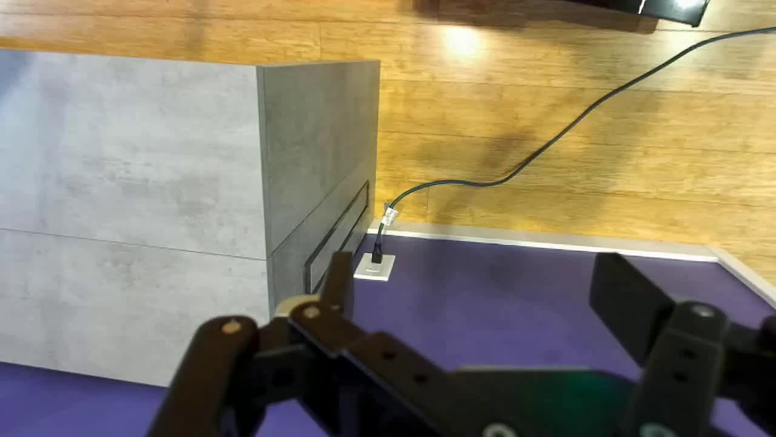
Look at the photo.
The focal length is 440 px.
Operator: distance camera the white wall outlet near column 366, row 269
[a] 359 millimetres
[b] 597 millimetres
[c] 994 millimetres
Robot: c
